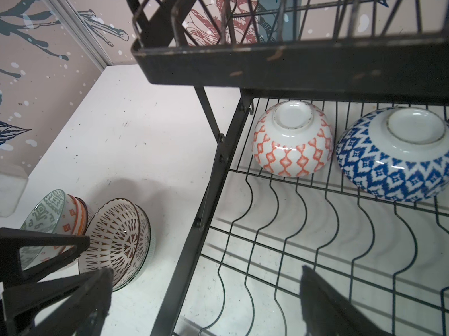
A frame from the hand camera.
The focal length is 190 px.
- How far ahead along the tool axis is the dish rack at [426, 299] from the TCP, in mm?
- 53mm.
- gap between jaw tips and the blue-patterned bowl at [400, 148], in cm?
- 24.0cm.
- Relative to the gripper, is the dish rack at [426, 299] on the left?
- No.
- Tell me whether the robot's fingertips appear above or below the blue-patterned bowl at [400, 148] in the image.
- Below.
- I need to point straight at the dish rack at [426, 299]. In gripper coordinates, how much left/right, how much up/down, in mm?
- 213mm right, 101mm down.
